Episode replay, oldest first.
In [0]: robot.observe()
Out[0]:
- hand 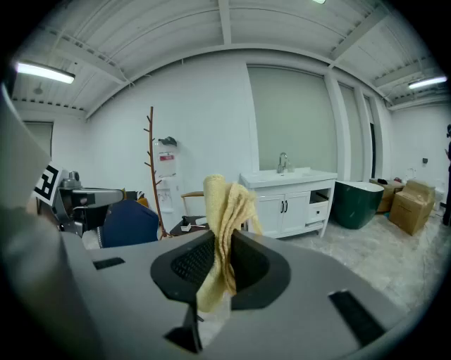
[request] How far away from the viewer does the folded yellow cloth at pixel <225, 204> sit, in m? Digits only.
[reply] 0.10
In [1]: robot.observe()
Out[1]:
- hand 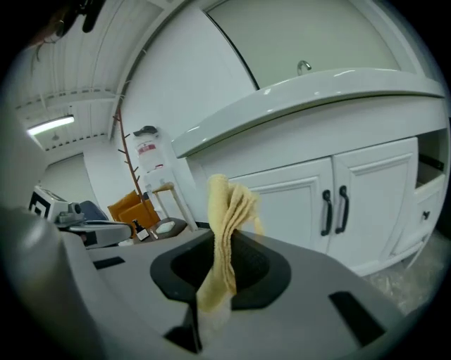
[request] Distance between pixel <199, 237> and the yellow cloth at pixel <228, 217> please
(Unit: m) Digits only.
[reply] 0.03
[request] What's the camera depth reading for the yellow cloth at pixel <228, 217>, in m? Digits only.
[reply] 0.10
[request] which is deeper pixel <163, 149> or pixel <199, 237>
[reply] pixel <163, 149>
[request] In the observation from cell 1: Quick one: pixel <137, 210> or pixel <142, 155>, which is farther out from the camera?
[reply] pixel <137, 210>
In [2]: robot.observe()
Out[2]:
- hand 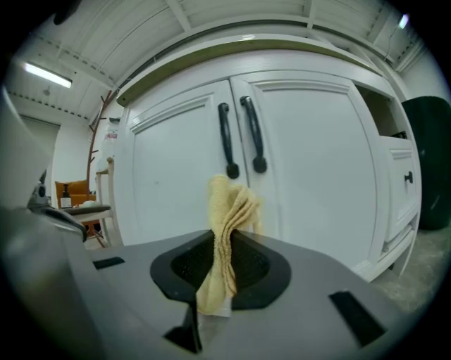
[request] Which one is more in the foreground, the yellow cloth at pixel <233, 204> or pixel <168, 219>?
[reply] yellow cloth at pixel <233, 204>
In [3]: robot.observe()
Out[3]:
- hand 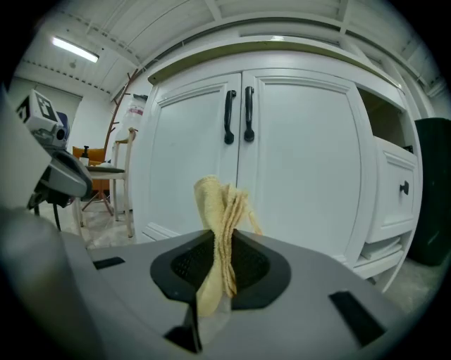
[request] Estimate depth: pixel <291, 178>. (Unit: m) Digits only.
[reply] 0.16
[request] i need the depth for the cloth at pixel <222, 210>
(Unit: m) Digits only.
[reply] 0.10
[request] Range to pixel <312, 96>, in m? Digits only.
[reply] 0.15
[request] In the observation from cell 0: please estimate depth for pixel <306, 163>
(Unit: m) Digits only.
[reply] 1.42
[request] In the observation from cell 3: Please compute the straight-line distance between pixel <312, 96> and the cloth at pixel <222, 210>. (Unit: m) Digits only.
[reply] 0.27
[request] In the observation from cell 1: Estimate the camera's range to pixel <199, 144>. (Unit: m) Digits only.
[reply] 0.22
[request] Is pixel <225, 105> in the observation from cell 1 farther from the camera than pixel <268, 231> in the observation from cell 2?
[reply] yes
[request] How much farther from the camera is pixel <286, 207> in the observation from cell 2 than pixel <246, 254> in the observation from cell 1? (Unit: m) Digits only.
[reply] 0.06
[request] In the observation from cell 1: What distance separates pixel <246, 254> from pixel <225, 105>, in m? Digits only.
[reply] 0.81
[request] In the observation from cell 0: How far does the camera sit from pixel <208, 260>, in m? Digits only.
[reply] 0.08
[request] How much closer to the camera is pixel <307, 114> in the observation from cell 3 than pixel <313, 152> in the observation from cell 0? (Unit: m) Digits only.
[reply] 1.24
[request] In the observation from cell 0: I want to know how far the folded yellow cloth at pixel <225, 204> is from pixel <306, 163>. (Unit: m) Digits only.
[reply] 1.83
